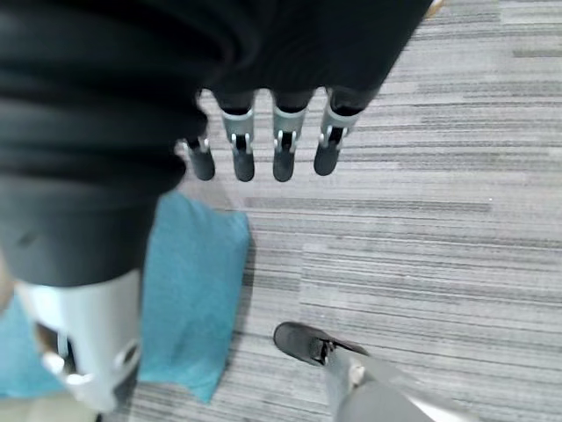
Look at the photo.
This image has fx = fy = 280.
the spot at pixel (190, 324) depth - 412 mm.
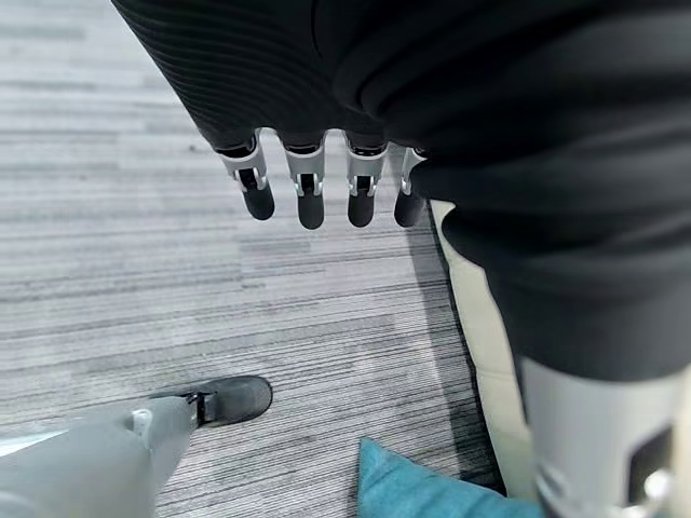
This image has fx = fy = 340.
the spot at pixel (195, 32) depth - 67 mm.
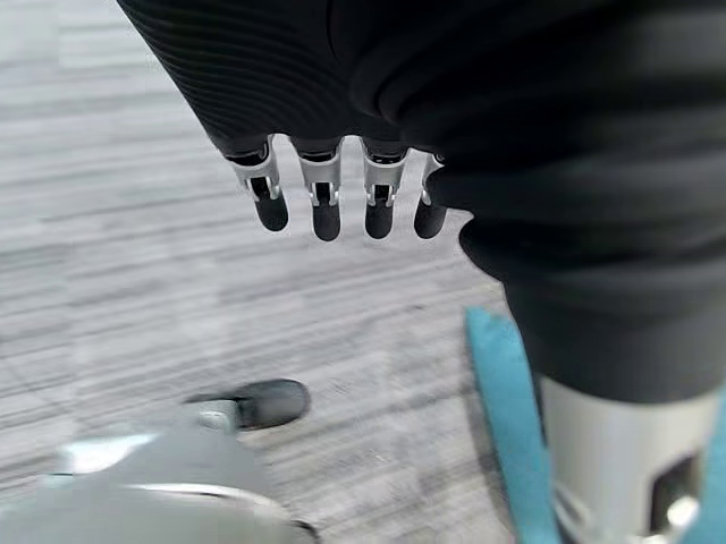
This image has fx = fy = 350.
the spot at pixel (304, 31) depth - 65 mm.
